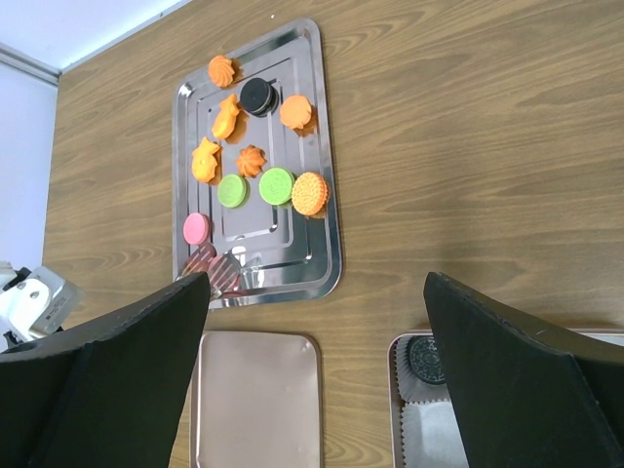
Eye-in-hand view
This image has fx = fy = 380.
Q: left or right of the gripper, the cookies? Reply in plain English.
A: I'd say left.
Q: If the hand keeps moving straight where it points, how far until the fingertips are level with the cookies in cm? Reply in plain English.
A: Roughly 25.2 centimetres.
